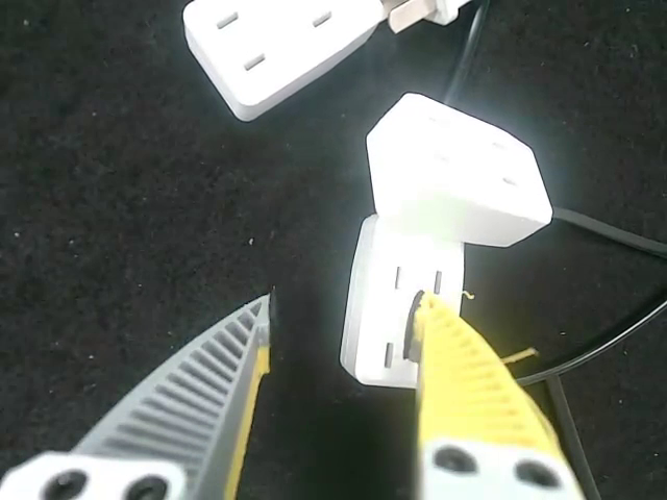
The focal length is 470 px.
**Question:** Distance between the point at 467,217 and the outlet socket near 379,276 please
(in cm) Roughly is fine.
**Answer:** 3cm.

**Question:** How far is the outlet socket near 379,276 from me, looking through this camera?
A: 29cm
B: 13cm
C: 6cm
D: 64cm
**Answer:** B: 13cm

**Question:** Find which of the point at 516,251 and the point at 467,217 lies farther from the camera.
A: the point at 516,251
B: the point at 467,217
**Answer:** A: the point at 516,251

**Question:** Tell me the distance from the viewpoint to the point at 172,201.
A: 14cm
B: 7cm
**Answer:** A: 14cm

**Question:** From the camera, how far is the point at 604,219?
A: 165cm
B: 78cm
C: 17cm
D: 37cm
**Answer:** C: 17cm

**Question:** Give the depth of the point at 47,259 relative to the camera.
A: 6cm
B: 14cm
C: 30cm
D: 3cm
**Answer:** B: 14cm

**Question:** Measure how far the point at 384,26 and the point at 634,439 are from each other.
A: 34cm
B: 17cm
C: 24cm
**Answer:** B: 17cm

